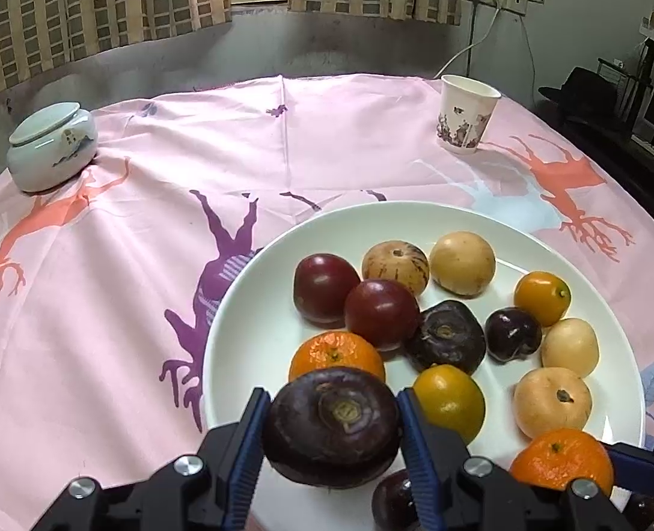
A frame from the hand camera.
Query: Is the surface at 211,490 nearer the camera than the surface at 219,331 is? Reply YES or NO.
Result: YES.
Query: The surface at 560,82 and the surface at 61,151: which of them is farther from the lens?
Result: The surface at 560,82.
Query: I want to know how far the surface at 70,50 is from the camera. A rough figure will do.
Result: Approximately 70 cm.
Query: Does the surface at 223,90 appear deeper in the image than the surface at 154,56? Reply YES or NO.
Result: NO.
